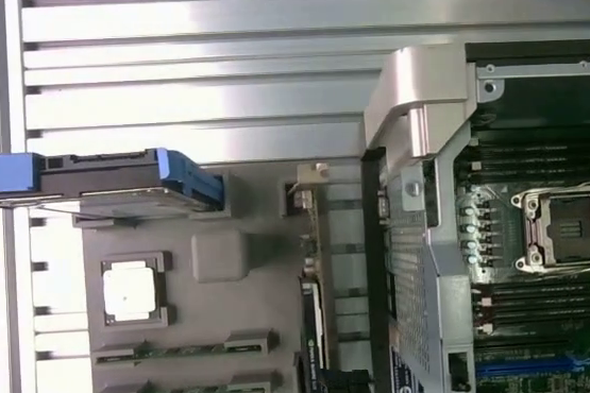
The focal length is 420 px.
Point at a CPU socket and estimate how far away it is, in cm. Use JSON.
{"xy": [571, 222], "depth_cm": 36.4}
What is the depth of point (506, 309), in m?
0.361
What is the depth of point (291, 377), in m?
0.365
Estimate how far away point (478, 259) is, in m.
0.362
